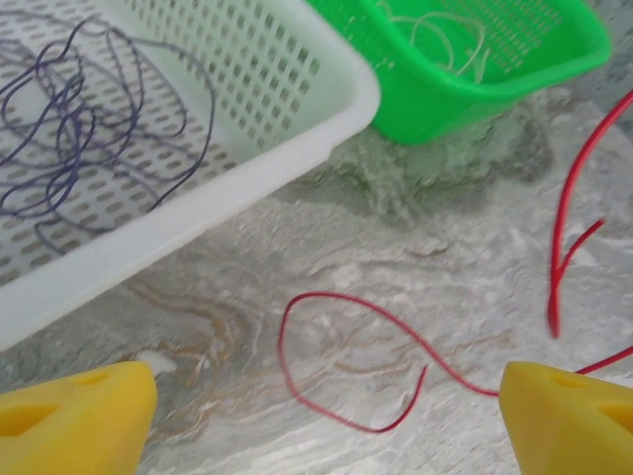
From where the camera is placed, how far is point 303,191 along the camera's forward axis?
0.958 ft

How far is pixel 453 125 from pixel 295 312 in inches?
8.02

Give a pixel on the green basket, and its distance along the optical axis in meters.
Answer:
(475, 89), 0.249 meters

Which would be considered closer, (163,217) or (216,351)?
(163,217)

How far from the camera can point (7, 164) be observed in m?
0.227

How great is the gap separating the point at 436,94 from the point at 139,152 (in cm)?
20.4

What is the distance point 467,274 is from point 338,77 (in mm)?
180

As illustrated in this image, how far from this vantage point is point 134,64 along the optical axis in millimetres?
292

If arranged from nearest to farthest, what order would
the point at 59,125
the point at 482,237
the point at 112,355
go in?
the point at 112,355, the point at 59,125, the point at 482,237

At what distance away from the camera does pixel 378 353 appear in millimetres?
249

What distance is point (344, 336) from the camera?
9.75 inches

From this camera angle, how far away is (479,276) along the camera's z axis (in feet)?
0.996

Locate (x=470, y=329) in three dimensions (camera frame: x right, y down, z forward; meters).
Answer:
(0.107, 0.065, 0.278)

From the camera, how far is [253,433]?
207 mm

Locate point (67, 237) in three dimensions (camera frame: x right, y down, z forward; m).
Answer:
(-0.144, -0.001, 0.219)

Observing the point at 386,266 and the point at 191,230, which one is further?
the point at 386,266

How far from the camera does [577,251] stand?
13.86 inches

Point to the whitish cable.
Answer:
[450, 52]

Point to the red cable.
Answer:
(341, 296)

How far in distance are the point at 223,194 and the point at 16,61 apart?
0.230 metres
